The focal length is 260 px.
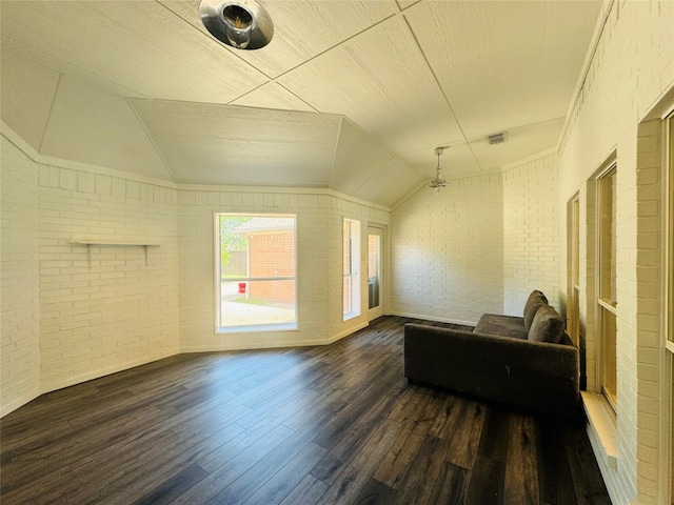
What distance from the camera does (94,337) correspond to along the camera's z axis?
9.74ft

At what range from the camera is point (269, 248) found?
4.09 metres

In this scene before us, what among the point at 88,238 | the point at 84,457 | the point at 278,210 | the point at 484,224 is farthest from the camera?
the point at 484,224

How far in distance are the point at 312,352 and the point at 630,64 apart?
12.7ft

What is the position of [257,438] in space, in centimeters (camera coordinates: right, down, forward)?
(-62, 145, 199)

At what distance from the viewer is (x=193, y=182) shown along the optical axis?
3.70 metres

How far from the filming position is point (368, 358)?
3516 mm

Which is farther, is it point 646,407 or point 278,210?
point 278,210

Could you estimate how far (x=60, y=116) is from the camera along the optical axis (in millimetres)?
2389

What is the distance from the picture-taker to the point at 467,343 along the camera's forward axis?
2.49 m

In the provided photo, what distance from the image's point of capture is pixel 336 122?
114 inches

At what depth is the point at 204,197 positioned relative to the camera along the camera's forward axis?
12.4ft

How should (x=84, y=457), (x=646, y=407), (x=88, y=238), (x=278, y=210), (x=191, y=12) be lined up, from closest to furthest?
(x=646, y=407) < (x=191, y=12) < (x=84, y=457) < (x=88, y=238) < (x=278, y=210)

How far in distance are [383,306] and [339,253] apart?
7.19 ft

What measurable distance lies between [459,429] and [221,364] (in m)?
2.79

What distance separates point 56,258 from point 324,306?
319 cm

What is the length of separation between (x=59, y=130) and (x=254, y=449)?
3421 mm

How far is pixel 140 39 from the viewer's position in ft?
5.67

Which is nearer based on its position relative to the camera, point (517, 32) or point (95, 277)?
point (517, 32)

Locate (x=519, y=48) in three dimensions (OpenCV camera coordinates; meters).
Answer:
(1.31, -1.46, 1.83)

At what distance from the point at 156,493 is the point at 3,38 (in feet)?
10.3

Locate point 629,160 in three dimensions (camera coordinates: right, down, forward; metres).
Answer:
(1.47, -0.46, 1.29)
